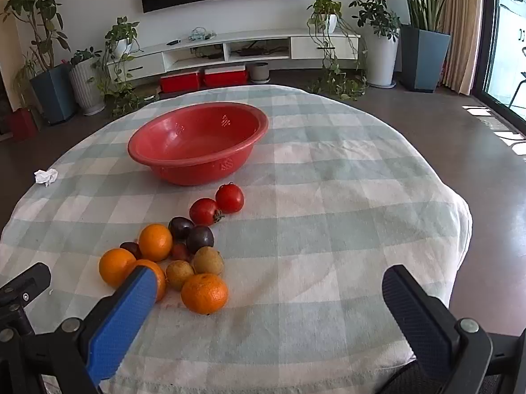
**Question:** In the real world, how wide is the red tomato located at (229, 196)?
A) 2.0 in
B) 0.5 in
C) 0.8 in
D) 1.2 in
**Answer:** D

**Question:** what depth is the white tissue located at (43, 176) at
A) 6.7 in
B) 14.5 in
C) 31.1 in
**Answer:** B

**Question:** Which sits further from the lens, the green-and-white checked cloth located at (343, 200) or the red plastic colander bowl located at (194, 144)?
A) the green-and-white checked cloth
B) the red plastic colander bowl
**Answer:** B

